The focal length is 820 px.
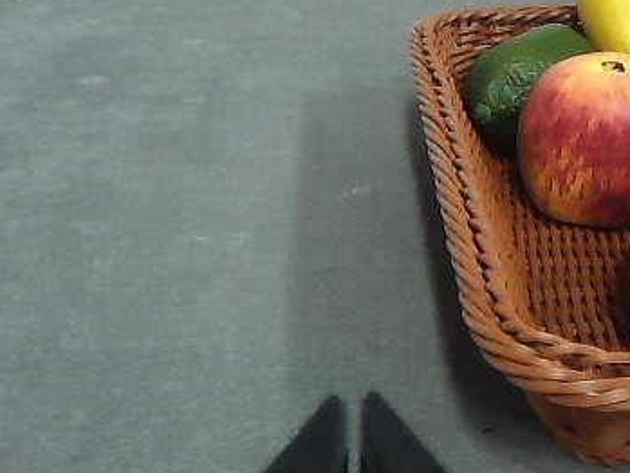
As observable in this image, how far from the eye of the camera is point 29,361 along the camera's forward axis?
12.09 inches

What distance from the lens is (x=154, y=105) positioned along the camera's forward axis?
491 millimetres

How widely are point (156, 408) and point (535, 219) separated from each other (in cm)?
17.9

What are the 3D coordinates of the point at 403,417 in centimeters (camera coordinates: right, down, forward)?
(3.0, 6.1, 27.7)

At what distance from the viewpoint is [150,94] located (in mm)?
504

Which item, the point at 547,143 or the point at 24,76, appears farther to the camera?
the point at 24,76

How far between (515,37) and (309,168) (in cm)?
12.2

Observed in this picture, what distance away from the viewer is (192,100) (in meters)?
0.495

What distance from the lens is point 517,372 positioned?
21.1 cm

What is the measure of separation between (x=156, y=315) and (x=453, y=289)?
0.120m

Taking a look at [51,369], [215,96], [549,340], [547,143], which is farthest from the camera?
[215,96]

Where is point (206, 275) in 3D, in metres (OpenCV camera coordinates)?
(-0.046, 0.016, 0.348)

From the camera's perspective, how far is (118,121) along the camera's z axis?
0.473m

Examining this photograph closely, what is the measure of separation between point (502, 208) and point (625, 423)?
14.3 cm

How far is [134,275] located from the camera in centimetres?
34.9

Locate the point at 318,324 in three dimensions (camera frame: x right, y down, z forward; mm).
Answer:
(1, 34, 318)

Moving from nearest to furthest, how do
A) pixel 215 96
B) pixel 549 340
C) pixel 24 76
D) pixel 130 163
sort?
pixel 549 340, pixel 130 163, pixel 215 96, pixel 24 76

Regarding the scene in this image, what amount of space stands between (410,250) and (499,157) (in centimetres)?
7.3

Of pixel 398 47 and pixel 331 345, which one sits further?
pixel 398 47

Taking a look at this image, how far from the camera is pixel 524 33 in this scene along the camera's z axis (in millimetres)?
404

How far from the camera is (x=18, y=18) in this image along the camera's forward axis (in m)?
0.635

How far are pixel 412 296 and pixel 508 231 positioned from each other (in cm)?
5.1
